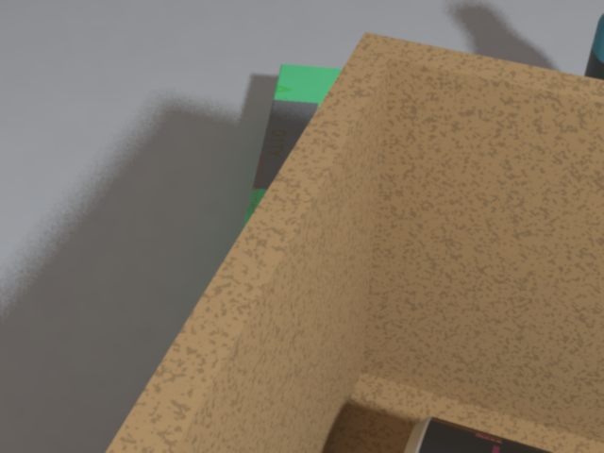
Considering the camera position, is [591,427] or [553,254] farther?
[591,427]

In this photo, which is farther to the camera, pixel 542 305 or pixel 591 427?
pixel 591 427

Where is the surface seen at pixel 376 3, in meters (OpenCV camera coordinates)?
(0.054, -0.164, 0.705)

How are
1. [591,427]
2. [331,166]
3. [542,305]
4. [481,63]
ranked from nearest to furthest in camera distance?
[331,166]
[481,63]
[542,305]
[591,427]

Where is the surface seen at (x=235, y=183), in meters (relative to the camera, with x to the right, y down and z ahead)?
(-0.038, -0.024, 0.546)

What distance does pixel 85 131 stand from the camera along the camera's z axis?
580mm

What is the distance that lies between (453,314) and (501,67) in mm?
115

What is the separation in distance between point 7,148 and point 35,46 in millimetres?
114

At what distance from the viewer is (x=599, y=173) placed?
330 millimetres

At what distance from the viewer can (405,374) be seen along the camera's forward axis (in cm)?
43.1

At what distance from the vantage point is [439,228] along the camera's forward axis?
0.370 m

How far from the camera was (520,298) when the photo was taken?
1.242 ft

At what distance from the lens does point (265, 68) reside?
2.088ft

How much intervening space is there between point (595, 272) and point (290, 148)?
200mm

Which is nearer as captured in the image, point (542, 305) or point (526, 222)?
point (526, 222)

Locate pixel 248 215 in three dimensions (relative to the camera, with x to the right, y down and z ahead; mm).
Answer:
(-26, -5, 469)

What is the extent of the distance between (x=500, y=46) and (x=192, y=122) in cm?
22.6

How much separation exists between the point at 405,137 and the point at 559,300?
90 mm

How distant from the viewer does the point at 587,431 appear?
413 millimetres

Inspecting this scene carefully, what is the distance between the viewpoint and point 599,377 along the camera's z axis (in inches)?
15.38

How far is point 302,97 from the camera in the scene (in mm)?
546

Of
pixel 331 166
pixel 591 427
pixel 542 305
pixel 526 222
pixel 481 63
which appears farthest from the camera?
pixel 591 427

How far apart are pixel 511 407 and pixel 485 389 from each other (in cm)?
1.4
